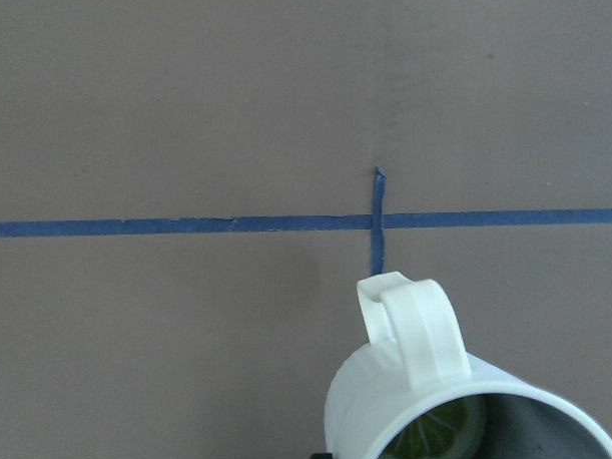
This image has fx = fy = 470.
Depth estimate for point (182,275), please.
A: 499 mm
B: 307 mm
B
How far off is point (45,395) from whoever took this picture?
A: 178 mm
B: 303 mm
B
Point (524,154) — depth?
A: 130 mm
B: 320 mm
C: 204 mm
B
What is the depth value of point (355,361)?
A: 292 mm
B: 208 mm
B
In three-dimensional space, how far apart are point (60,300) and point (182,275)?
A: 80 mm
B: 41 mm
A
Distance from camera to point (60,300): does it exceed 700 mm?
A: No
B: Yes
A
